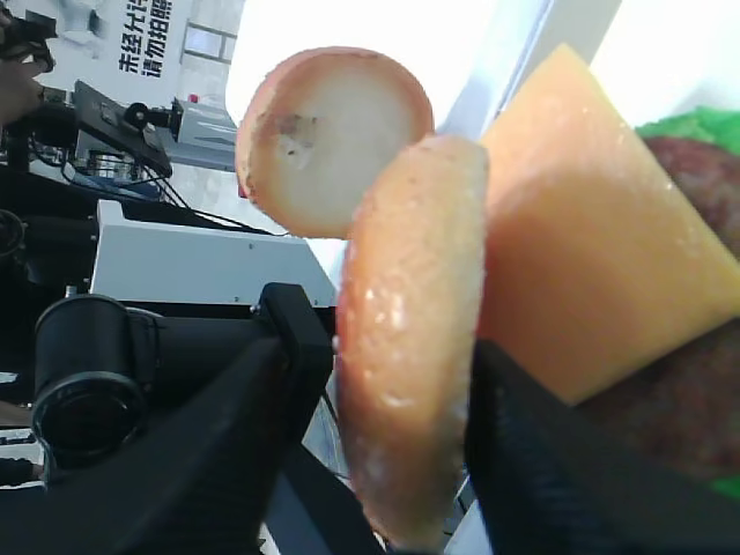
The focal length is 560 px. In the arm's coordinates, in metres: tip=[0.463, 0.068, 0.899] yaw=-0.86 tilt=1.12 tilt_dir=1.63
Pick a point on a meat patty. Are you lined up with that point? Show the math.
Meat patty: pixel (674, 411)
Going straight down, the gripper lands at: (555, 376)
Offset right in the picture ≈ 0.025 m
Offset up in the picture ≈ -0.007 m
Picture right, in the arm's axes = (cos(yaw), sin(yaw)) = (cos(-0.86), sin(-0.86)) = (0.652, -0.758)
Picture up, in the arm's axes = (-sin(yaw), cos(yaw)) = (0.758, 0.652)
Move = offset right × picture right + offset up × picture up = 0.025 × (0.652, -0.758) + (-0.007) × (0.758, 0.652) = (0.011, -0.024) m
Target = tip + move = (0.463, 0.068) + (0.011, -0.024) = (0.474, 0.044) m
Length of the move = √(0.011² + (-0.024)²) = 0.026 m
Lined up (within 0.02 m)? 0.026 ≥ 0.02, so no
